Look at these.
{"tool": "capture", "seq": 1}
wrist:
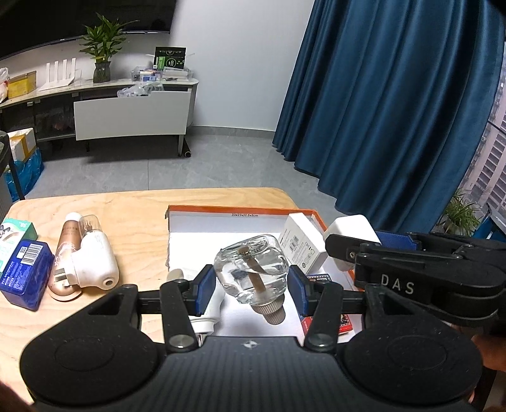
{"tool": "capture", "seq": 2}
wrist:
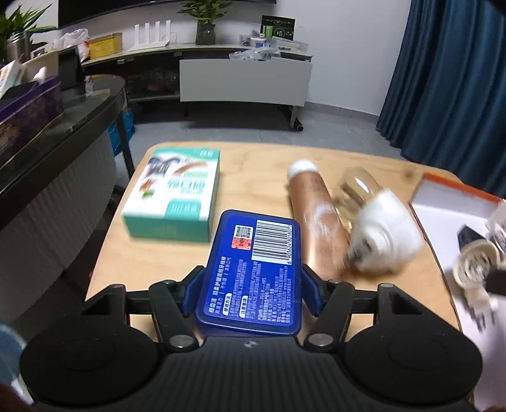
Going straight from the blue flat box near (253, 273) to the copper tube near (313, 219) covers 8.3 centimetres.
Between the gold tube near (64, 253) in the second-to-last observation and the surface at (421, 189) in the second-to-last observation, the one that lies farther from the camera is the surface at (421, 189) in the second-to-last observation.
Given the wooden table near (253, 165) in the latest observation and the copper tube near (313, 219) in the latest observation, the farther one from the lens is the wooden table.
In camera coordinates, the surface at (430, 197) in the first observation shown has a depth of 77.3 centimetres.
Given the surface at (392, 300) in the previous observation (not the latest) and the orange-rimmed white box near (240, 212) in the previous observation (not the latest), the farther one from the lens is the orange-rimmed white box near (240, 212) in the previous observation (not the latest).
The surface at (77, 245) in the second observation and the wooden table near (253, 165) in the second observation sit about 31.0 centimetres from each other.
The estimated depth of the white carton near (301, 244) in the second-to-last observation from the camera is 30.1 centimetres.
